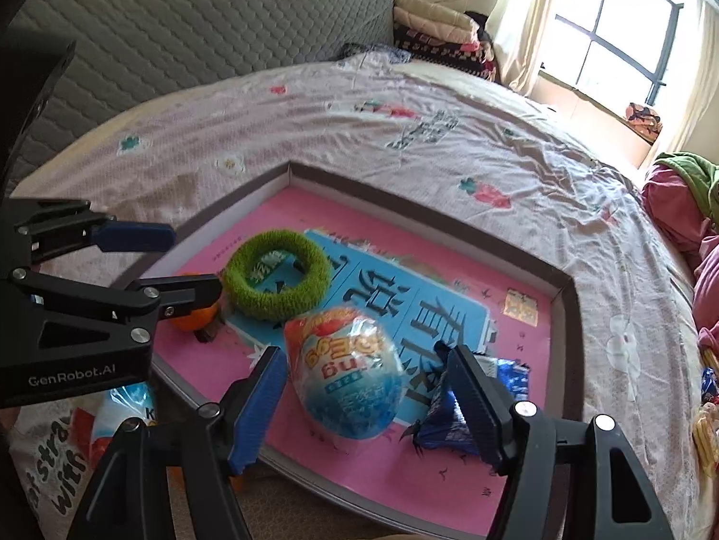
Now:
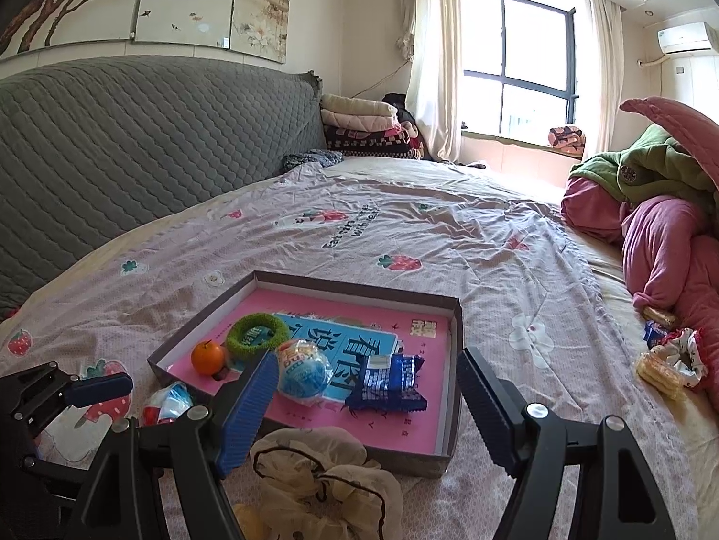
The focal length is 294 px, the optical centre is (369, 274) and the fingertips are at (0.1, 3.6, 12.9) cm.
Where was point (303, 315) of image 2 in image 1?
[354, 243]
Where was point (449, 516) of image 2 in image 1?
out of view
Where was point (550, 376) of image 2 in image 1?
[635, 414]
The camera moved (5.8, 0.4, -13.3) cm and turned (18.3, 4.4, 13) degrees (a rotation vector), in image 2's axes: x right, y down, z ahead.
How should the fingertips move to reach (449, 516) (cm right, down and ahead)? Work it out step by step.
Same point in image 1: out of view, so can't triangulate
Depth ≈ 15.2 cm
Right of the camera ≈ 5.7 cm
Down from the camera ≈ 17.4 cm
Offset = (right, down, depth) − fingertips = (5.7, 17.4, 15.2) − (0.1, 3.6, 12.9) = (5.6, 13.8, 2.3) cm
Between the fingers? no
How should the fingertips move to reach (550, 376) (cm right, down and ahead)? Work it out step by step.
Same point in image 1: (635, 414)
Lens distortion: too large to triangulate
Depth ≈ 27.6 cm
Right of the camera ≈ 20.8 cm
Down from the camera ≈ 11.7 cm
Offset = (right, down, depth) − fingertips = (20.8, 11.7, 27.6) − (0.1, 3.6, 12.9) = (20.7, 8.1, 14.7) cm
Between the fingers? no
